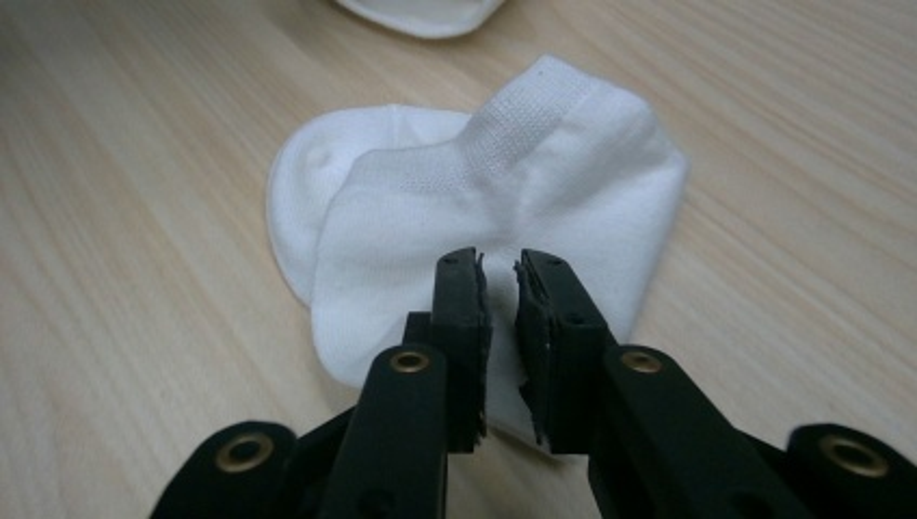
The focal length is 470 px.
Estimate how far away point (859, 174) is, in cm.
13.9
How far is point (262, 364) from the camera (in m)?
0.112
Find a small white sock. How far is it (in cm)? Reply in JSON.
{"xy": [554, 178], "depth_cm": 9.5}
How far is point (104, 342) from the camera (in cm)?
11.4
